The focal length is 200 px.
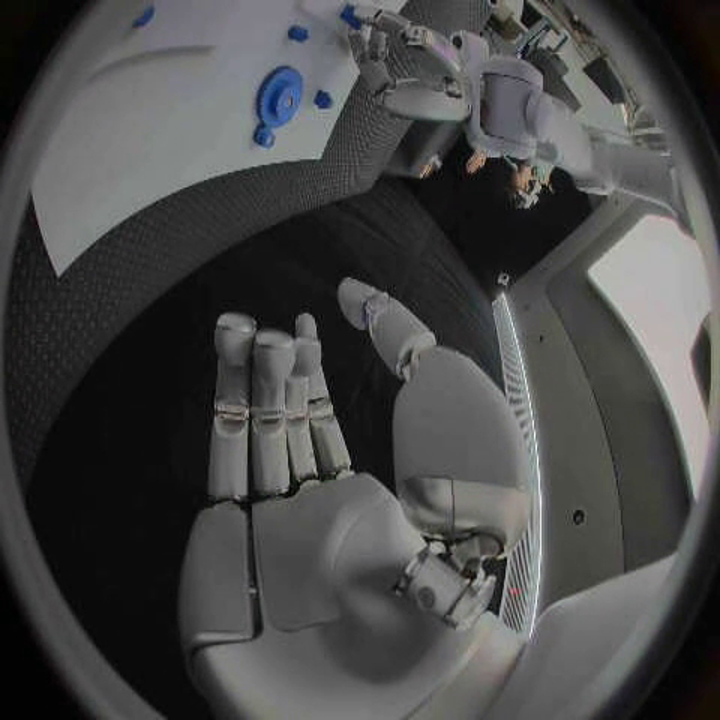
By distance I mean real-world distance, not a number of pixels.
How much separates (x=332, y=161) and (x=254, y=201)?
198 millimetres

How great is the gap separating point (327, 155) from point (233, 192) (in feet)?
0.694

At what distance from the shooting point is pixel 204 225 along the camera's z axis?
0.629 feet

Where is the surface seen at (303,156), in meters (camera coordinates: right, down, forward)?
(-0.081, -0.261, 0.261)

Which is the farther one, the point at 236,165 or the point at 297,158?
the point at 297,158

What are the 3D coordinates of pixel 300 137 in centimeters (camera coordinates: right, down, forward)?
(-7.7, -25.7, 22.2)

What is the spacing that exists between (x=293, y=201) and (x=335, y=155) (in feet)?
0.386

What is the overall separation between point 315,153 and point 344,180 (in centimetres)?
20.4

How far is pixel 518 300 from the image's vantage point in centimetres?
248.5

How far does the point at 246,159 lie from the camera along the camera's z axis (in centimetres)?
17.7

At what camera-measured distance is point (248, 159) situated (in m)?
0.179

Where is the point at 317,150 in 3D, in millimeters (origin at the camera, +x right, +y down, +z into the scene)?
(-63, -285, 276)

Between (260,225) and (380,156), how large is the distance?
457 millimetres

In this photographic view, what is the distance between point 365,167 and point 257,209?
0.390 metres

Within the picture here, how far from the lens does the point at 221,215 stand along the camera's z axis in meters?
0.206

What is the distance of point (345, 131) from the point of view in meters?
0.294

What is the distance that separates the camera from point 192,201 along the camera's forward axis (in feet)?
0.500

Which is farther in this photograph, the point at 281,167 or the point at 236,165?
the point at 281,167

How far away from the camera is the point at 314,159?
0.960 ft

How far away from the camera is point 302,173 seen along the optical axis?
0.296 metres
